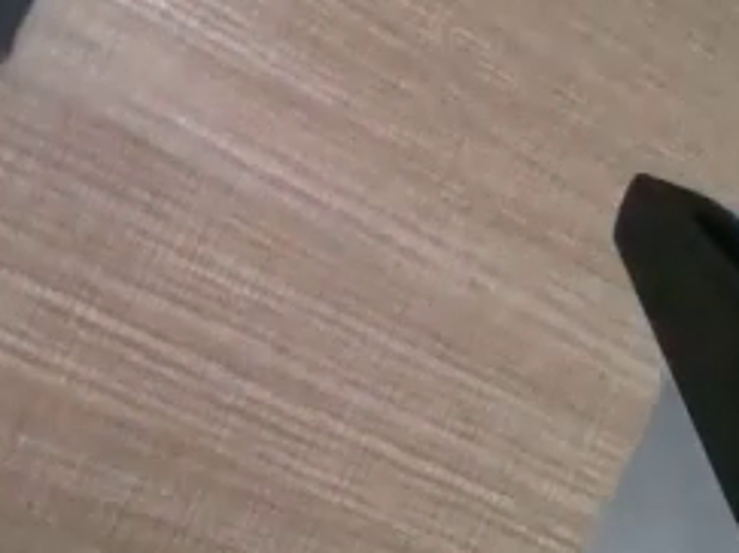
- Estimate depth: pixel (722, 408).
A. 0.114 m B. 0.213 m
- A
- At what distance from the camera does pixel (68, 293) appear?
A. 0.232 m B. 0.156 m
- A
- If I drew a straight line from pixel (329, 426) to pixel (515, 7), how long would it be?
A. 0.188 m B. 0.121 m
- B
